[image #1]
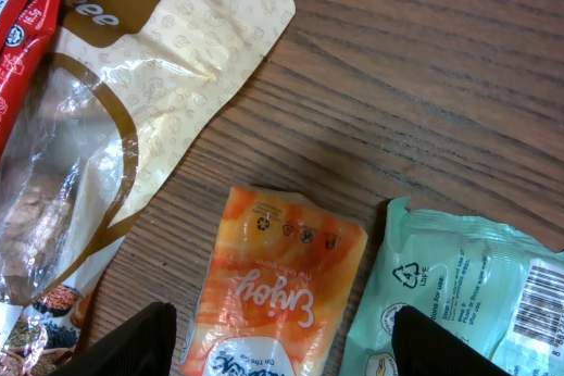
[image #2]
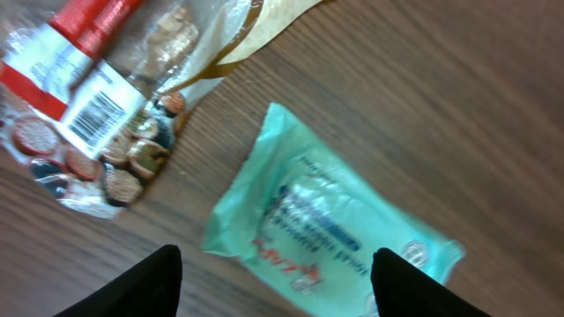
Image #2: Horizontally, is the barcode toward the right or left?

left

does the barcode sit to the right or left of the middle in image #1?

right

